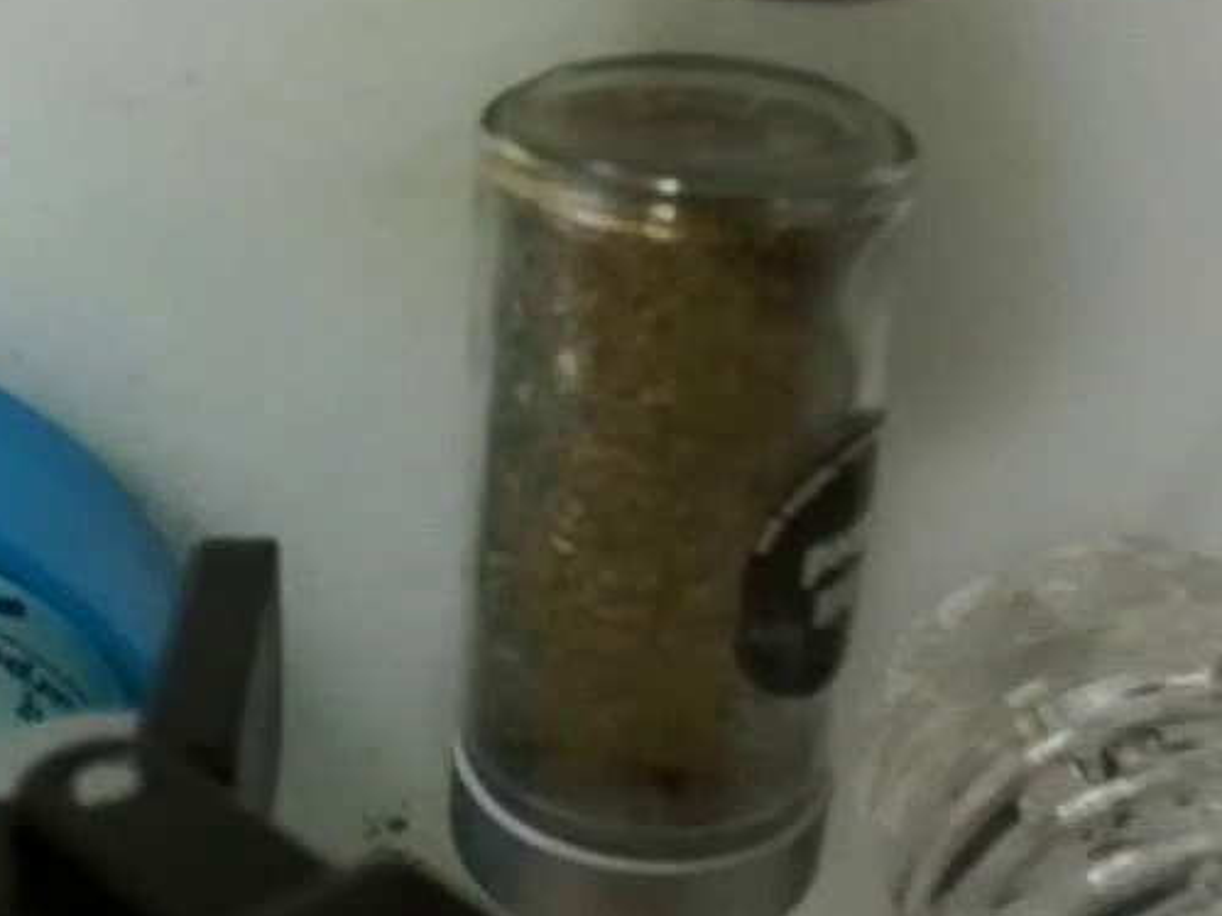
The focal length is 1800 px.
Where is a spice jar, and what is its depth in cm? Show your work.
Pixel: (689, 177)
Opposite edges: (479, 482), (861, 527)
Size in the image = sqrt((861 - 479)^2 + (527 - 482)^2) = 385 px
Physical size: about 3.6 cm
Depth = focal length * physical size / size in the image = 1800 * 3.6 / 385 = 16.8 cm
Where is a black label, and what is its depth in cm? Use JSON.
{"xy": [799, 589], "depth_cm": 16.8}
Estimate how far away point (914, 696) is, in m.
0.21
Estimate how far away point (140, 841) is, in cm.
10.9
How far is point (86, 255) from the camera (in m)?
0.20
